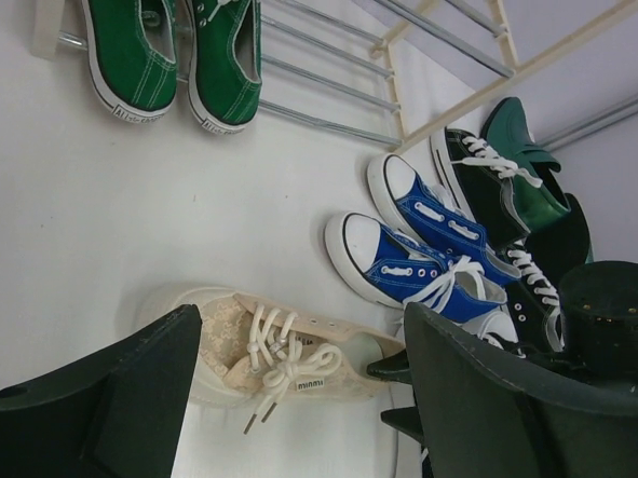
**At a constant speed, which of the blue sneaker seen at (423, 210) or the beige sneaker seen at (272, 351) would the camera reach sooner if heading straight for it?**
the beige sneaker

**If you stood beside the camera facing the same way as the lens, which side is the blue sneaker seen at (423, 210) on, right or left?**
right

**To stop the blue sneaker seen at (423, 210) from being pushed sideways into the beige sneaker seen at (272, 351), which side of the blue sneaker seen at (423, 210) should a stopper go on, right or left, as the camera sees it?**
left

